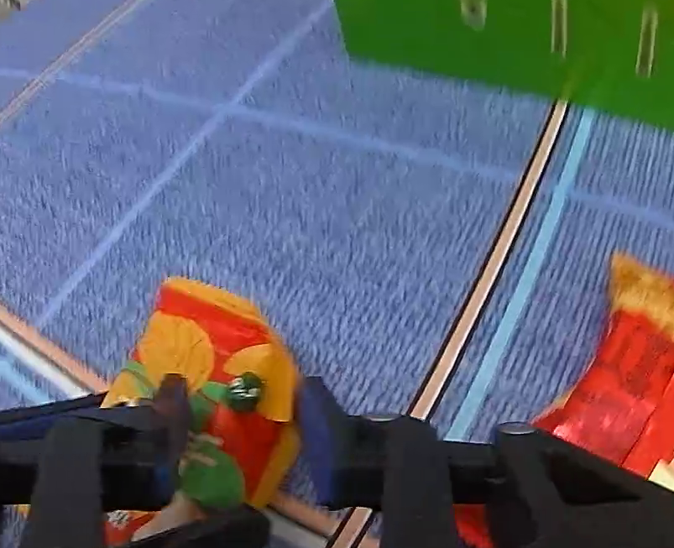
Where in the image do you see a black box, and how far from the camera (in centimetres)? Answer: I can't spot any black box.
What's the distance to the packet at pixel (x=216, y=360) from the camera position? (in centimetres) Answer: Close to 14.8cm.
Where along the depth axis is the spot at (x=475, y=242), counting from the camera? (in centimetres) Answer: Looks like 22.1cm.
